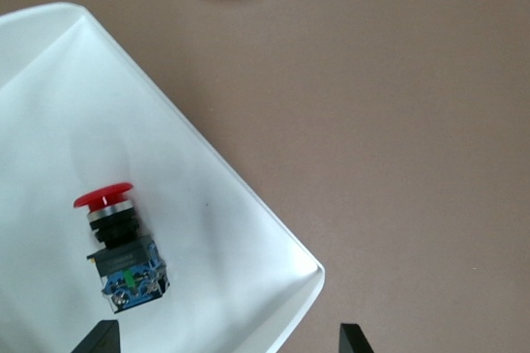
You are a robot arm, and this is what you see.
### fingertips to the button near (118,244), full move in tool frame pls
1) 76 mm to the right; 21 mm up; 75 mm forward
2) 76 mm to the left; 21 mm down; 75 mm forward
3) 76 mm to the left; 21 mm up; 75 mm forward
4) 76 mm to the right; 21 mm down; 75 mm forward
3)

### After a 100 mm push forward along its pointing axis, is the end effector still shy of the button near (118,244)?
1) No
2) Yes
1)

